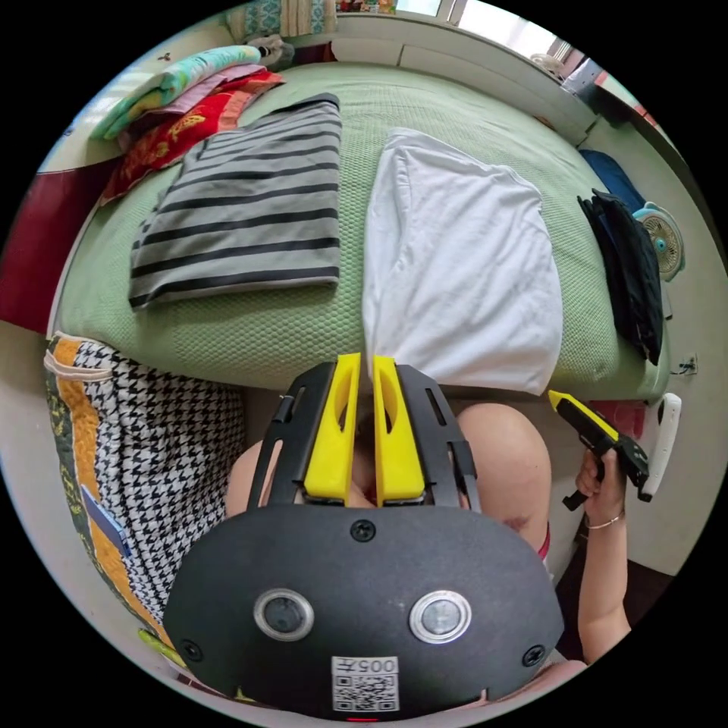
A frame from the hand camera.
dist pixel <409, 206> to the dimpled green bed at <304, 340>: 25.3 cm
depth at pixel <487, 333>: 27.7 cm
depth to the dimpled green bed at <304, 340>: 27.3 cm
